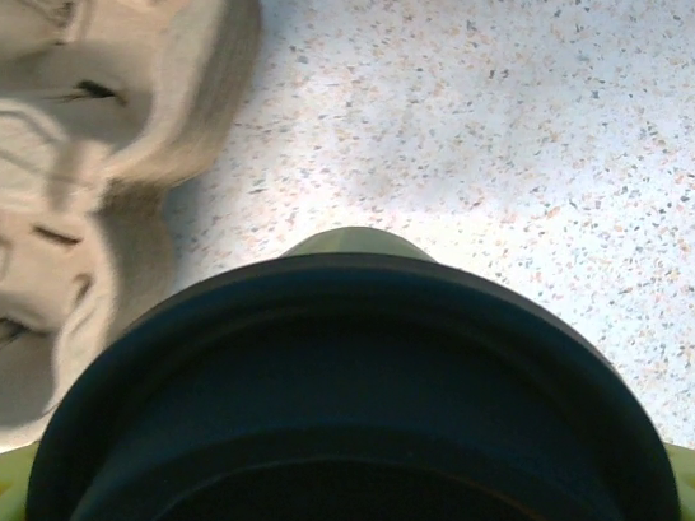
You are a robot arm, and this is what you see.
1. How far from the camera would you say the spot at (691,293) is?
10.1 inches
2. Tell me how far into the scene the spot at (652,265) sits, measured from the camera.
10.1 inches
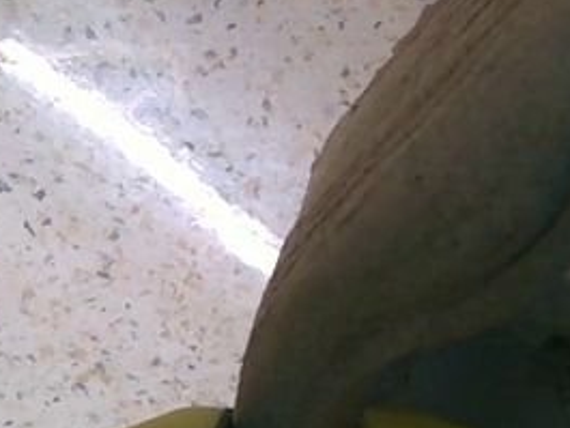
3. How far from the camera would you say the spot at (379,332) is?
3.2 inches
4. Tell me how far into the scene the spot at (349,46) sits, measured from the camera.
6.5 inches
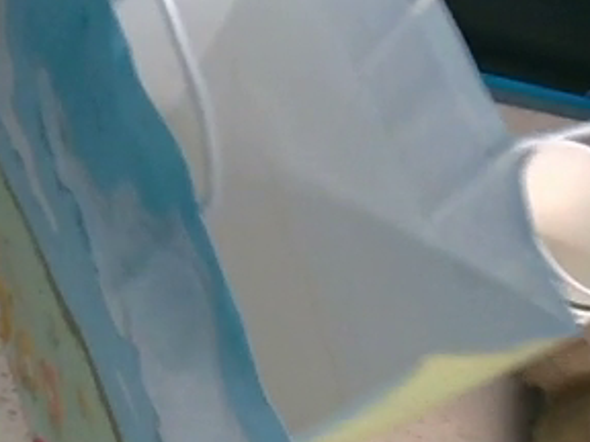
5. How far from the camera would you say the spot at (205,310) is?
8.1 inches
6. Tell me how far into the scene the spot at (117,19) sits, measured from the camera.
8.5 inches
